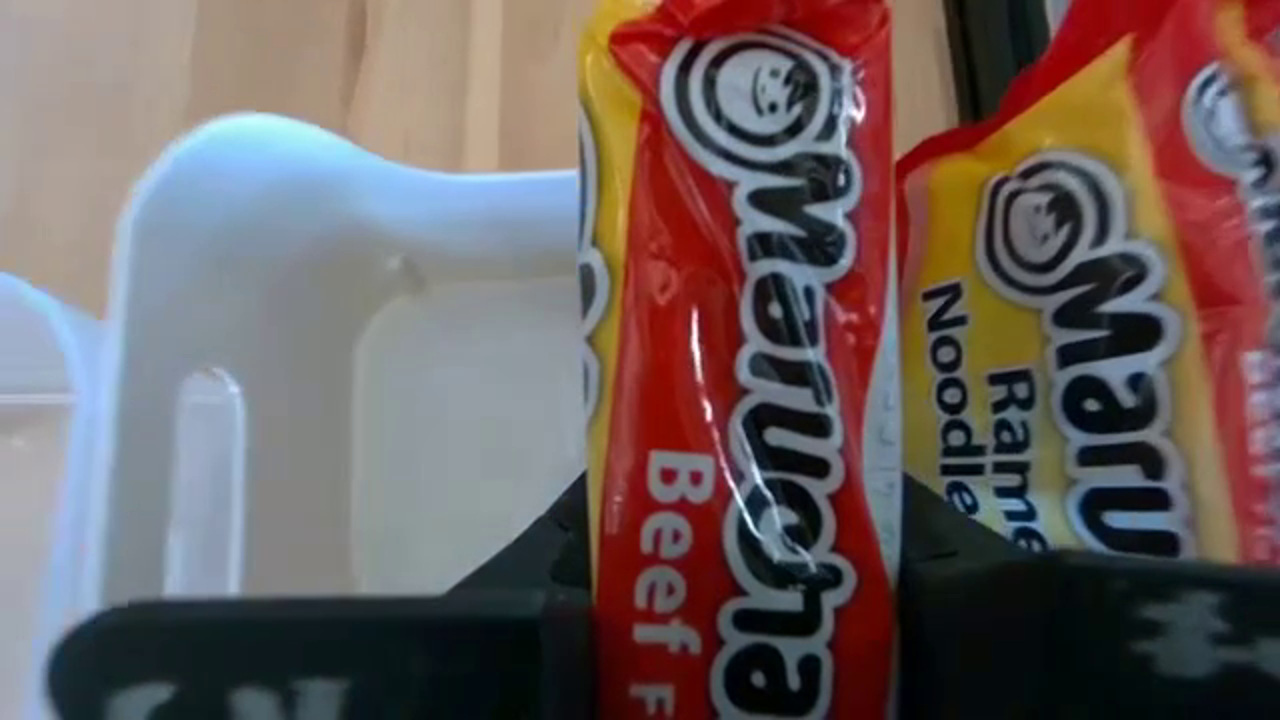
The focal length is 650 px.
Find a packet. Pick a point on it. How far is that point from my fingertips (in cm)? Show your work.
Where the fingertips would meet: at (704, 473), depth ~ 10.9 cm
Packet: at (741, 277), depth ~ 6.5 cm
Forward = object depth - fingertip depth = 6.5 - 10.9 = -4.4 cm
Right of the fingertips ~ -0.1 cm
Down from the fingertips ~ -2.7 cm
Distance = sqrt(forward**2 + right**2 + down**2) = sqrt((-4.4)**2 + (-0.1)**2 + (-2.7)**2) = 5.2 cm
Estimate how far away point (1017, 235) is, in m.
0.10
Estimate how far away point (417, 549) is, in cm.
15.8
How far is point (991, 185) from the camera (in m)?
0.10
